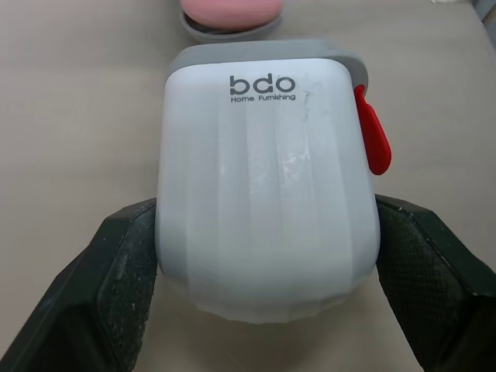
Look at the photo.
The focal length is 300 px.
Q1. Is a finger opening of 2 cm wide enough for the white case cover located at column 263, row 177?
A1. no

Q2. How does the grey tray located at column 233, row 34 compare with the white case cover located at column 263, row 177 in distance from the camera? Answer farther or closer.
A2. farther

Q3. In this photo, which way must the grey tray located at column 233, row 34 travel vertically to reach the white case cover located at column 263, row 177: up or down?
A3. down

